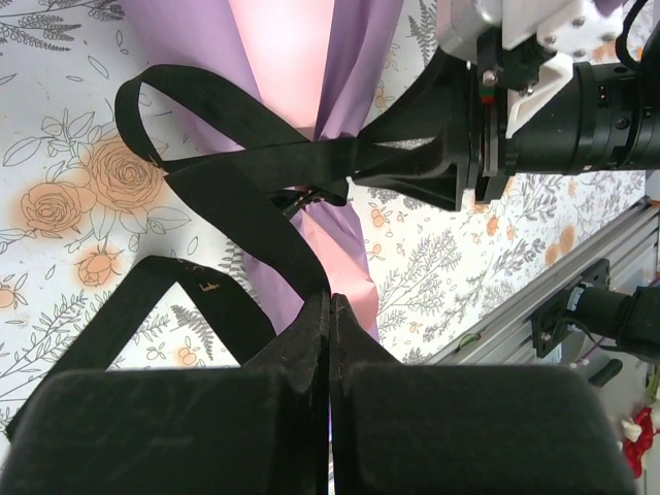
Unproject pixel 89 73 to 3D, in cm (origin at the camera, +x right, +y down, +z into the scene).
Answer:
(-12.6, -9.3, 21.3)

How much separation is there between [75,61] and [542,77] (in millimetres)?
225

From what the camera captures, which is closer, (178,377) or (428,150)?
(178,377)

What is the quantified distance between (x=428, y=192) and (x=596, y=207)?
434 millimetres

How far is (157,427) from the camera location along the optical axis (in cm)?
3.1

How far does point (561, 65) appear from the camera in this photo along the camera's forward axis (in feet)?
0.503

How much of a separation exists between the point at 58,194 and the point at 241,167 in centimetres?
9.9

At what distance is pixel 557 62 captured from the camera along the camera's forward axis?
0.499ft

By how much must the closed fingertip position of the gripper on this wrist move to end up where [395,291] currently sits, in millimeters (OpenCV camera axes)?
(62, 20, 219)

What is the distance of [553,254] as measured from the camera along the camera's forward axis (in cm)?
52.1

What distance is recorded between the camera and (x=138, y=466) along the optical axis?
0.095 feet

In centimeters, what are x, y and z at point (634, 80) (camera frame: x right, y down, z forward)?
(14.9, -8.1, 19.3)

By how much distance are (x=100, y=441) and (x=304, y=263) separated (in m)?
0.122

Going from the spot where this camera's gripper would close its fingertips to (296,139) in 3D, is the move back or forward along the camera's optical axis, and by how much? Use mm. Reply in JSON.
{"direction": "forward", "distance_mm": 84}

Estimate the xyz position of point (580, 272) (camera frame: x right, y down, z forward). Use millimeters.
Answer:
(356, 34, 561)

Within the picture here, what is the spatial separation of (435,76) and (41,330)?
0.257 metres

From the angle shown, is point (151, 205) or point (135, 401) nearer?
point (135, 401)

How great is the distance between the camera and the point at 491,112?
19.2cm

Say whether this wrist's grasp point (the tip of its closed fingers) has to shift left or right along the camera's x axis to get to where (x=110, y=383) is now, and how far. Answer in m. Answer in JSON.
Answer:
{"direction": "left", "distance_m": 0.019}

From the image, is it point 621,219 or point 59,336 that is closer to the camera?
point 59,336

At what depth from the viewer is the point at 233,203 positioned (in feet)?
0.534

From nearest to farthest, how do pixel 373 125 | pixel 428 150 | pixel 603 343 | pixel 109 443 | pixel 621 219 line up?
1. pixel 109 443
2. pixel 428 150
3. pixel 373 125
4. pixel 603 343
5. pixel 621 219

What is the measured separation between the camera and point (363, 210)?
0.332m

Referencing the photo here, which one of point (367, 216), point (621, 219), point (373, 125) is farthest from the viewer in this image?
point (621, 219)

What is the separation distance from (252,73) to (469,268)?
30.8cm

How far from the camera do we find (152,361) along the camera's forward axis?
10.08 inches

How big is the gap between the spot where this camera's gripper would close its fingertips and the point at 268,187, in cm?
9.8
